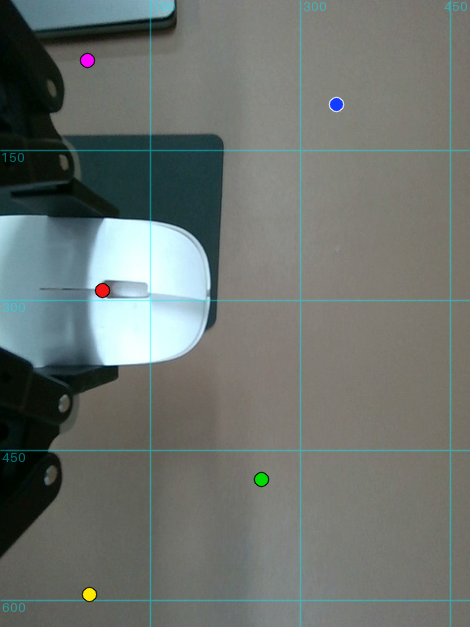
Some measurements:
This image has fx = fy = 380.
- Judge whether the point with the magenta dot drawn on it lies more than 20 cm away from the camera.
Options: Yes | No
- Yes
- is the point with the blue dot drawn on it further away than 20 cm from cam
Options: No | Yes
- Yes
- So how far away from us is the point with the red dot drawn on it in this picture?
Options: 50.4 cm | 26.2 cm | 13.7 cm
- 13.7 cm
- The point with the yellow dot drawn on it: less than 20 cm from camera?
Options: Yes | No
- No
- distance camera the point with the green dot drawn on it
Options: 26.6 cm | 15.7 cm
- 26.6 cm
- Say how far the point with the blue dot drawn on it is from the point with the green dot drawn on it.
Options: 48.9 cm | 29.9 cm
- 29.9 cm
